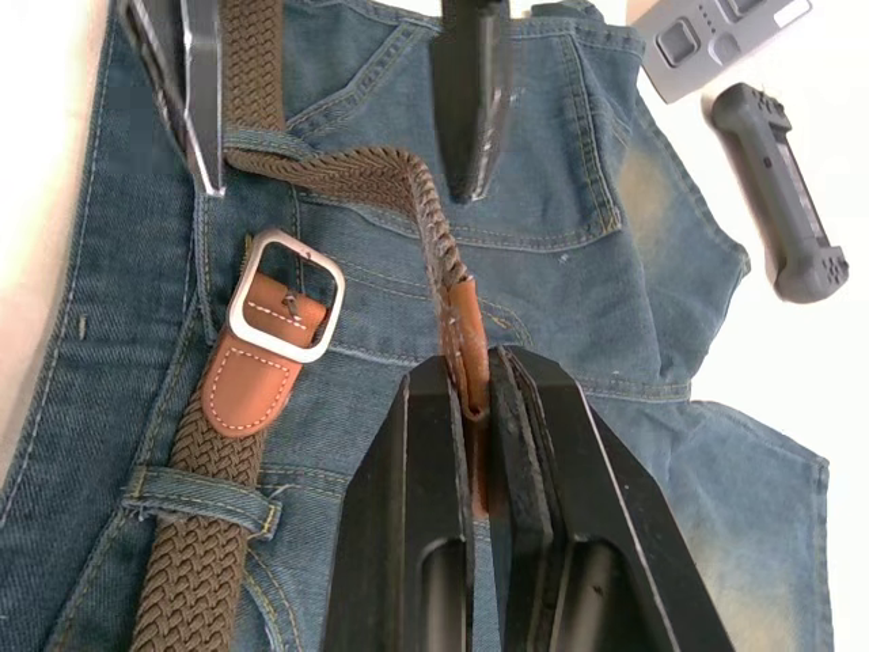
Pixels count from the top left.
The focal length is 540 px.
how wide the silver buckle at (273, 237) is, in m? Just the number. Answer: 0.040
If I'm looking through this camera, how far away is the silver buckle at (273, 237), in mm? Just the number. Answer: 207
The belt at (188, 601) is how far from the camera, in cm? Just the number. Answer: 16.0
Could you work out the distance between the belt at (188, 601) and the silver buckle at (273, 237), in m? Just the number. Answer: 0.126
